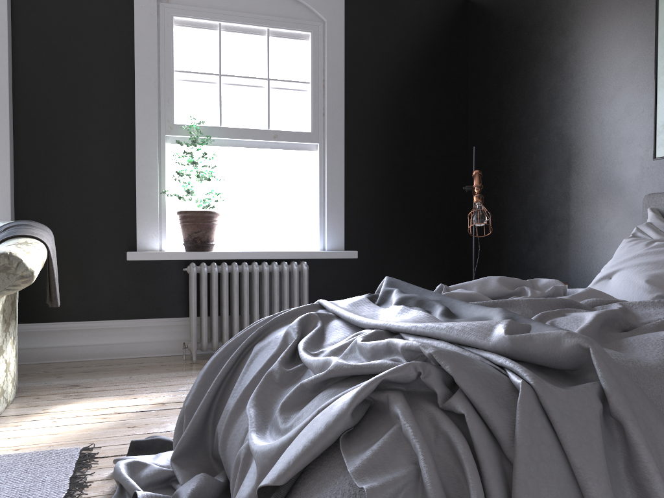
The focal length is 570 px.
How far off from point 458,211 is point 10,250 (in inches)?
163

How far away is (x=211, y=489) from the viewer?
6.95 feet

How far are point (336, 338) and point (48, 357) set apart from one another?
138 inches

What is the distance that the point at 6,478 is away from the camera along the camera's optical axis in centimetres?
240

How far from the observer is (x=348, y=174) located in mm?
5519

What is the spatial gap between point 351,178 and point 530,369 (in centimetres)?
425

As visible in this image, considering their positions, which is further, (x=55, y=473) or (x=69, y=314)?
(x=69, y=314)

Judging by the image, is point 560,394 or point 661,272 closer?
point 560,394

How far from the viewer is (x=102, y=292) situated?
16.0ft

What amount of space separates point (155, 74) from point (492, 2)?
3202 mm

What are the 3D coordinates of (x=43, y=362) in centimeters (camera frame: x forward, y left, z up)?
(470, 236, -84)

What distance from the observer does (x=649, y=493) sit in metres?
1.19

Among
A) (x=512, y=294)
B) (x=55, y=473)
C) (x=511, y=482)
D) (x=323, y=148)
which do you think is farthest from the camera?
(x=323, y=148)

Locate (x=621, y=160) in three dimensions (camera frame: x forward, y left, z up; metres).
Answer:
(4.02, -2.02, 0.70)

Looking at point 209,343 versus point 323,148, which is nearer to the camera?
point 209,343

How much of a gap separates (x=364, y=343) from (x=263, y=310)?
11.2ft

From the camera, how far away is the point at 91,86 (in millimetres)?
4791

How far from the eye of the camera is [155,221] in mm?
4849

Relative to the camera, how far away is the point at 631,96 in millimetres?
3929

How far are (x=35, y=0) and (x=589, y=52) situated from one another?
14.3 feet

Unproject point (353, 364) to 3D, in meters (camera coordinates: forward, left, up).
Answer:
(1.55, -0.06, -0.28)

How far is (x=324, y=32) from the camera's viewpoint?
5.31m

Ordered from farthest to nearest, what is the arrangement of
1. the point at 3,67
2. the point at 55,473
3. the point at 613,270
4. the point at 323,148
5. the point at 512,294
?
the point at 323,148 > the point at 3,67 > the point at 613,270 > the point at 512,294 > the point at 55,473
